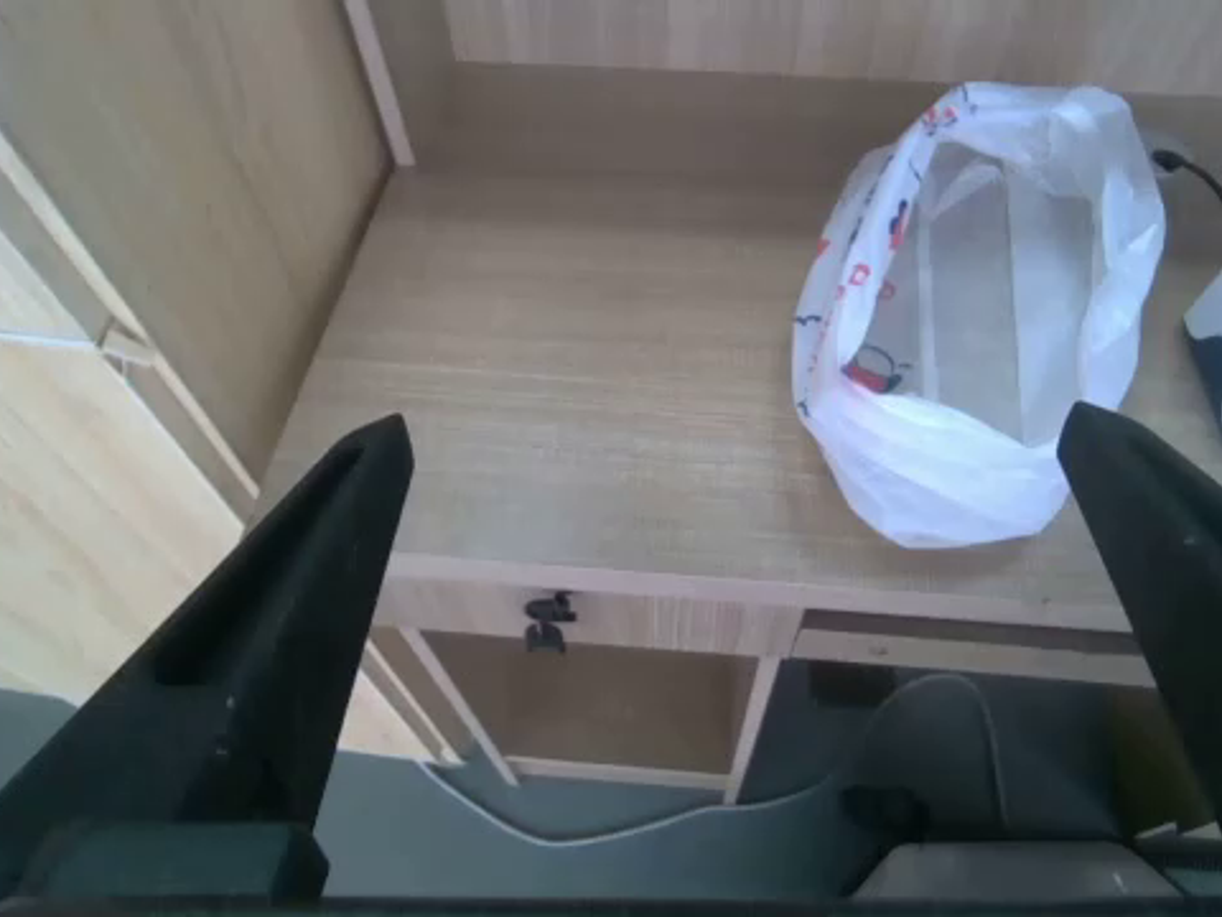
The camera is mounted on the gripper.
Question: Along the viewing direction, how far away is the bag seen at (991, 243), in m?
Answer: The bag seen at (991, 243) sits 0.594 m from the camera.

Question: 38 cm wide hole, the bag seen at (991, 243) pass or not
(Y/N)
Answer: Y.

